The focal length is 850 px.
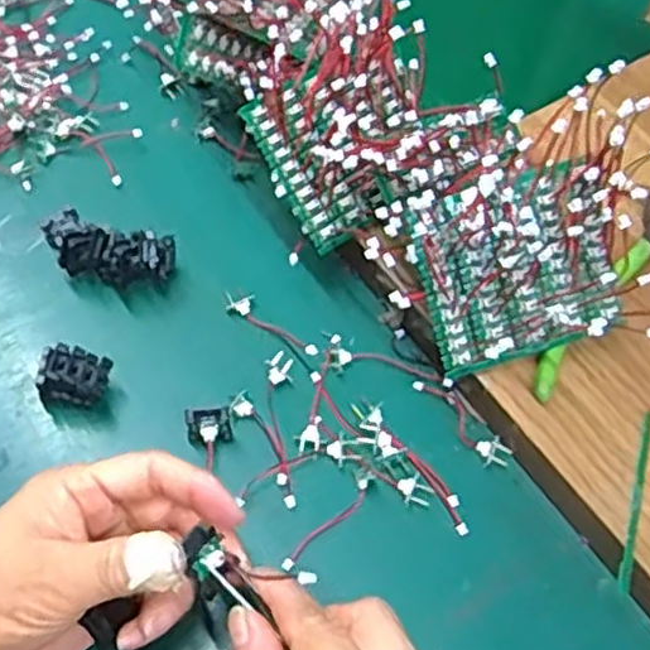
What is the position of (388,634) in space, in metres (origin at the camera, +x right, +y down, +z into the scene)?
(0.021, 0.106, 0.291)

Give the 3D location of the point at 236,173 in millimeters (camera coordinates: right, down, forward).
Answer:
(-51, -88, 489)

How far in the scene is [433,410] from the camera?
41.7 centimetres

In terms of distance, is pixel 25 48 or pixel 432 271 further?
pixel 25 48

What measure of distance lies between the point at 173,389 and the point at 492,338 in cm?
15.7

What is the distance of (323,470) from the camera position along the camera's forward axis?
39.8 centimetres

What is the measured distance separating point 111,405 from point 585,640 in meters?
0.24

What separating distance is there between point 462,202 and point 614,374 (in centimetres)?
11.2

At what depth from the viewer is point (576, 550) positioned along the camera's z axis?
38.9 centimetres

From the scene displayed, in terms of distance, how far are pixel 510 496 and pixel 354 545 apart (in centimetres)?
7.7

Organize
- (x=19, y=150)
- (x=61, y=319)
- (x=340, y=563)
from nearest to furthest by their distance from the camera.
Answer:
(x=340, y=563), (x=61, y=319), (x=19, y=150)

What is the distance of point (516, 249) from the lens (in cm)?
38.7

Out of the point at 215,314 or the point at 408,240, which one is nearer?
the point at 408,240

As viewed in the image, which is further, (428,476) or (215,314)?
(215,314)

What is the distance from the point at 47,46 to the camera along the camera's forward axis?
1.736ft

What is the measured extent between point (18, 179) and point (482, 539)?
0.32 metres

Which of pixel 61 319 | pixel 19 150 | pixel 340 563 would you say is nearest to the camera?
pixel 340 563

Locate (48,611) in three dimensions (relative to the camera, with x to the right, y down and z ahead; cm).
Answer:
(-10.0, 10.4, 30.3)

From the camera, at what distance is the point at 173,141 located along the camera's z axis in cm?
50.3

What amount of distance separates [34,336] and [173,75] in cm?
19.6

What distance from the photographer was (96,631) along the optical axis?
0.32 meters

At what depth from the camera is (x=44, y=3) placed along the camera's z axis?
0.55 m

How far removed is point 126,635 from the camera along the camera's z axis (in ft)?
1.05
